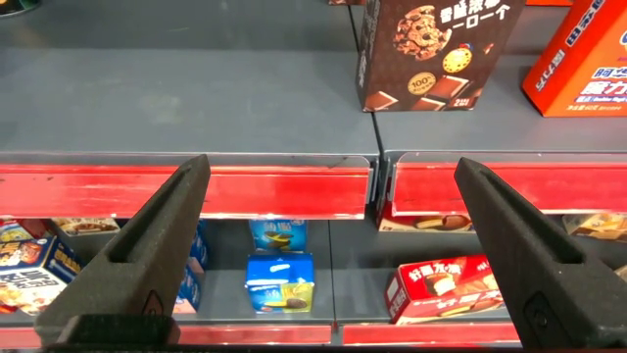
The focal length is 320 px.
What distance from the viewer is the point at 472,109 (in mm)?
251

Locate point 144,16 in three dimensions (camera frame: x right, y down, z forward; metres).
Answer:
(-0.181, -0.173, 0.345)

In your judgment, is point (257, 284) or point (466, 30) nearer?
point (466, 30)

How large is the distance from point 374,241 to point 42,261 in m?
0.520

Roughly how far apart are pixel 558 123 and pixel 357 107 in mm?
153

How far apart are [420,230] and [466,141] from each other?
16.79 inches

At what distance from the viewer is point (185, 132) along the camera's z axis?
0.765 feet

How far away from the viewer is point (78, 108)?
9.81 inches

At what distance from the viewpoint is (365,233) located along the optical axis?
0.624m

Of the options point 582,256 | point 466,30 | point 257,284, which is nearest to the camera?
point 582,256

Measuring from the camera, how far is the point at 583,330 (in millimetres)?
65

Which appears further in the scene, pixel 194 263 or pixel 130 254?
pixel 194 263

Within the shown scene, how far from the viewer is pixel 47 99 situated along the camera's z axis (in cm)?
25.6

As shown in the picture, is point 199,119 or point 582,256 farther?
point 199,119

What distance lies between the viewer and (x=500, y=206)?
9.6 centimetres

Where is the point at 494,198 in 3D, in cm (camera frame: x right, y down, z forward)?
(5.7, 0.7, 9.9)

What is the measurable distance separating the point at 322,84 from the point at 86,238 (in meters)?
0.585

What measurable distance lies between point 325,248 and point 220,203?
1.328 feet

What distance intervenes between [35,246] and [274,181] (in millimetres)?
437

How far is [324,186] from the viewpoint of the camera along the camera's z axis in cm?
22.2

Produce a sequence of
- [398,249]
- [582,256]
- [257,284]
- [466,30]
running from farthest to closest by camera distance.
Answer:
1. [398,249]
2. [257,284]
3. [466,30]
4. [582,256]

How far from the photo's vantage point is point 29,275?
44.0 centimetres

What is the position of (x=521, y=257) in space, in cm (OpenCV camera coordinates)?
(5.6, 2.2, 8.5)
